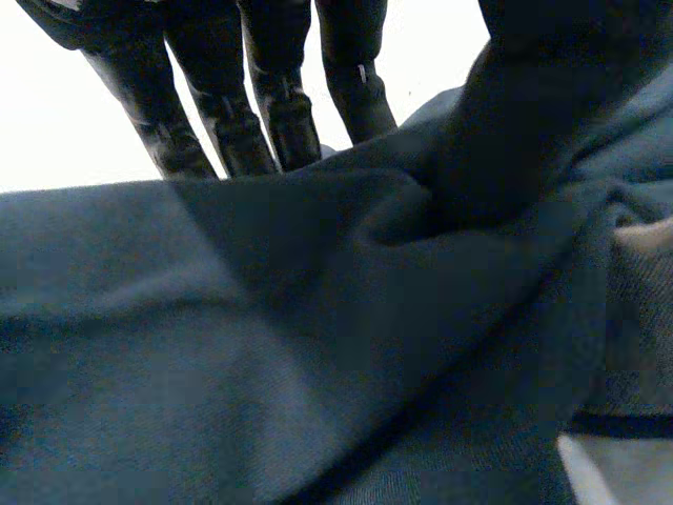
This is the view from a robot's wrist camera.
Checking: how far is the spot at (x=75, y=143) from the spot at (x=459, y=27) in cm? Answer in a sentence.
The spot at (x=75, y=143) and the spot at (x=459, y=27) are 43.5 cm apart.
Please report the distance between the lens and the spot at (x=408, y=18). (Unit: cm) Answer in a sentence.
In this image, the depth of the spot at (x=408, y=18) is roughly 45.9 cm.
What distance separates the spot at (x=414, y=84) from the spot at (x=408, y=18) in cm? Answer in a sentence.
The 3D distance between the spot at (x=414, y=84) and the spot at (x=408, y=18) comes to 7.2 cm.
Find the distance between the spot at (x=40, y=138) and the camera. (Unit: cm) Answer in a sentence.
As far as I can tell, the spot at (x=40, y=138) is 40.9 cm from the camera.
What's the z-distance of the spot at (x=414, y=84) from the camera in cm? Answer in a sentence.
The depth of the spot at (x=414, y=84) is 46.7 cm.
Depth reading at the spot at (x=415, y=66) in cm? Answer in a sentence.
Along the camera's viewing axis, the spot at (x=415, y=66) is 46.6 cm out.
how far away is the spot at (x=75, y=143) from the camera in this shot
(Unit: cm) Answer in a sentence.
From the viewpoint of this photo, the spot at (x=75, y=143) is 41.4 cm away.
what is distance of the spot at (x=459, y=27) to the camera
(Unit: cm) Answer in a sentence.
The spot at (x=459, y=27) lies at roughly 47.0 cm from the camera.
